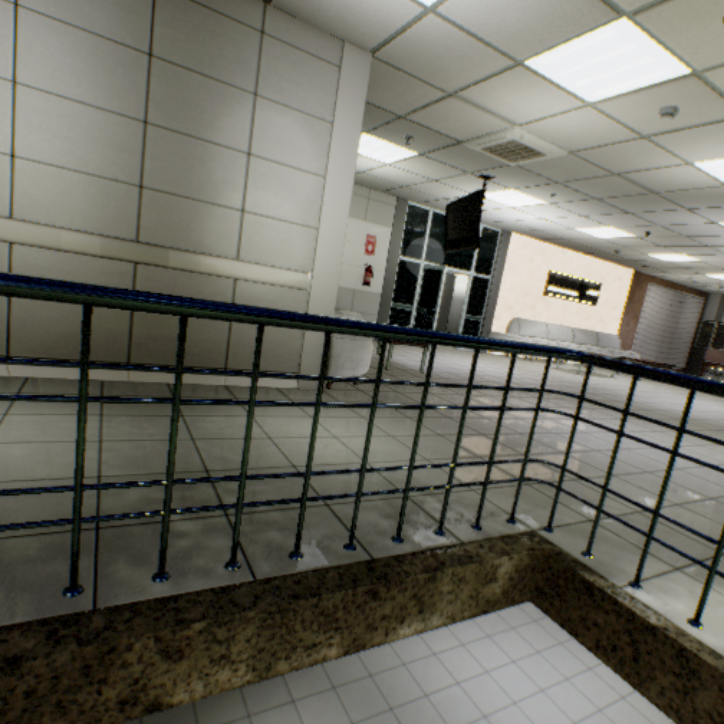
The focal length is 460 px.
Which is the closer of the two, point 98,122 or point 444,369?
point 98,122

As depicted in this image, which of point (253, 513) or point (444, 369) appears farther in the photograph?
point (444, 369)

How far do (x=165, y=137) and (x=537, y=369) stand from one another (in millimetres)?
9013

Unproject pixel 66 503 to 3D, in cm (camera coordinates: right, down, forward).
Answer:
(-126, 61, 203)

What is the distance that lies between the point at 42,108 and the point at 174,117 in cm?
89

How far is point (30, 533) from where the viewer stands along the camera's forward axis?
1783 millimetres

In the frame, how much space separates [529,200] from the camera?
28.4 feet

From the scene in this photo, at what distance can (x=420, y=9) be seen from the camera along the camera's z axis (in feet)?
12.0

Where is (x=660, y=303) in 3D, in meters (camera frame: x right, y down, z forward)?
(10.64, -2.04, 15.87)

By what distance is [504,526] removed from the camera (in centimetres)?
239

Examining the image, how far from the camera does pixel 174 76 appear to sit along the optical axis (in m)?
3.86

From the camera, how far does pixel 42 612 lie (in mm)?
1406

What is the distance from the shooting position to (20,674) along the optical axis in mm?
1242

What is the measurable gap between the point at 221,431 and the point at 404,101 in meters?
4.34

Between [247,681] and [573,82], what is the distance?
5.13m

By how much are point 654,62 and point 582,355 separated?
9.99 ft

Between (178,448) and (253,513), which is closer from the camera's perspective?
(253,513)

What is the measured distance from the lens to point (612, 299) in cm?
1478

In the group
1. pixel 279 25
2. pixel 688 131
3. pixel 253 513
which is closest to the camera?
pixel 253 513

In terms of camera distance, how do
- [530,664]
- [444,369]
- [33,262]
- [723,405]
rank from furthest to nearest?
[723,405] → [444,369] → [530,664] → [33,262]

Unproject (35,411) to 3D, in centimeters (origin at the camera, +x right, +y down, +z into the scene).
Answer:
(-208, 33, 306)

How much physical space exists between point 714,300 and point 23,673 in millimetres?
21850

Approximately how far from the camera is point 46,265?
147 inches
